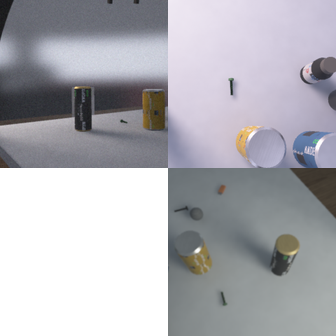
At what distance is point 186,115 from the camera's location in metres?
0.494

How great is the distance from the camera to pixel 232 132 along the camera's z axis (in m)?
0.507

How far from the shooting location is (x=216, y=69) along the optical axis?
0.520 meters

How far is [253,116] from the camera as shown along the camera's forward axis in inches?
20.49

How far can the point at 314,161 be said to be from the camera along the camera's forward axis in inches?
16.76

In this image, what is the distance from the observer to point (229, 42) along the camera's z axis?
534 mm

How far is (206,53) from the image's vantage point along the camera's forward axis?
521mm
